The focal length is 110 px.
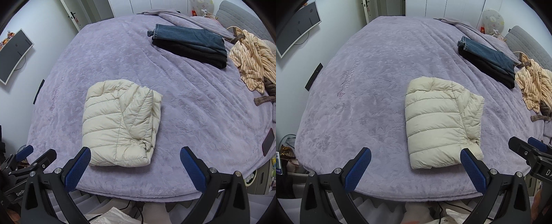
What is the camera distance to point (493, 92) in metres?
0.437

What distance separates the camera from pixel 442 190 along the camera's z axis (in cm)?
25.7

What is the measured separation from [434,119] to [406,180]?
19.2 cm

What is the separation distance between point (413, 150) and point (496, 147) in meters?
0.346

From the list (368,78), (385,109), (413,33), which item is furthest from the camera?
(413,33)

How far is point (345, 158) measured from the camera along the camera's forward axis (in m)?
0.291

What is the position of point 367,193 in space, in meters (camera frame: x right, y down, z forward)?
(-0.150, 0.241, 0.249)

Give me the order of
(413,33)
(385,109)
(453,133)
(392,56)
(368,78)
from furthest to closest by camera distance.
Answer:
(413,33), (392,56), (368,78), (385,109), (453,133)

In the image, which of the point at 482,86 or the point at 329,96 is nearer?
the point at 329,96

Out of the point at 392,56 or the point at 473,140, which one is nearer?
the point at 473,140

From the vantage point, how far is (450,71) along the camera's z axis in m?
0.467

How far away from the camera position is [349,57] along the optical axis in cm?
49.9

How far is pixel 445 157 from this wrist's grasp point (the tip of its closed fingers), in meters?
0.131

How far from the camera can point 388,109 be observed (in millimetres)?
371

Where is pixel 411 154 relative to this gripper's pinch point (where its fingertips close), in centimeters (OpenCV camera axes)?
(-0.8, 5.7, 12.9)

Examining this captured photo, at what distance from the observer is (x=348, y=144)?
311 millimetres

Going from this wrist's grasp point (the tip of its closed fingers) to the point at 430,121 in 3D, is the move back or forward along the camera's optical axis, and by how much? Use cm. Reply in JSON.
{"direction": "forward", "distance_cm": 13.3}

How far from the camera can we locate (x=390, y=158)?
0.993 ft

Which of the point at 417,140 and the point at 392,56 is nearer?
the point at 417,140

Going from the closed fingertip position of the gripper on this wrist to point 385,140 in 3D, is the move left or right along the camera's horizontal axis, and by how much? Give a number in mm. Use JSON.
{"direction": "left", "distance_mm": 91}

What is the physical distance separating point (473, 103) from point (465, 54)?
43.7 centimetres

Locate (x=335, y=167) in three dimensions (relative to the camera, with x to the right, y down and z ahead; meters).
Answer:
(-0.281, 0.176, 0.273)

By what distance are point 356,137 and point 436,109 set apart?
0.915 ft

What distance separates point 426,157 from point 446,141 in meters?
0.060

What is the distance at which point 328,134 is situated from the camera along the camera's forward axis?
318 mm

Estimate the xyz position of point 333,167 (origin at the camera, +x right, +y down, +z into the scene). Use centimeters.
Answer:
(-29.6, 17.9, 27.1)

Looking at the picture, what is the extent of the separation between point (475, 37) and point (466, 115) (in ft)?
3.252
